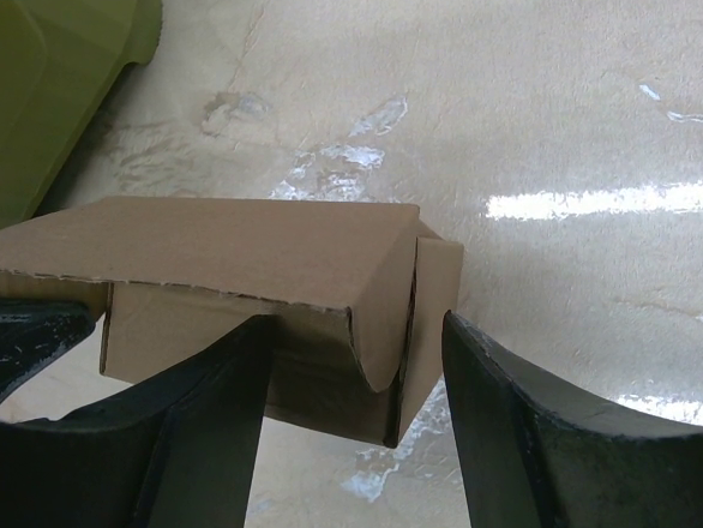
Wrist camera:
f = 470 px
Point (88, 241) or point (574, 195): which one is farther away from the camera?
point (574, 195)
distance from camera to point (515, 478) (cm)? No need to be exact.
roughly 8 cm
Which object has the greater depth, point (557, 117) or point (139, 239)?
point (557, 117)
camera to point (691, 313) distance pls
In cm, please. No need to be exact.
roughly 19 cm
Q: distance between point (691, 313) and point (139, 239) (cm)? No need to be exact.
roughly 21 cm
what is distance of point (455, 54) to the camera
In cm, please. No need to be exact.
roughly 22 cm
